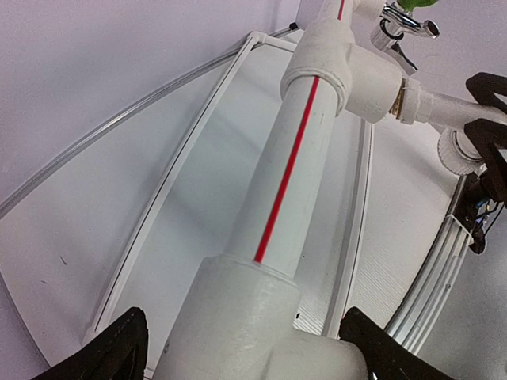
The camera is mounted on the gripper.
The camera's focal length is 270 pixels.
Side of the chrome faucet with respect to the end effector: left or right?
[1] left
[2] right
[2]
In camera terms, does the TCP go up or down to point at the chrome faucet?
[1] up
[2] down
[1]
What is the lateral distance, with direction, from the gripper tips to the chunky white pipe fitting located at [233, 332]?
left 4 mm
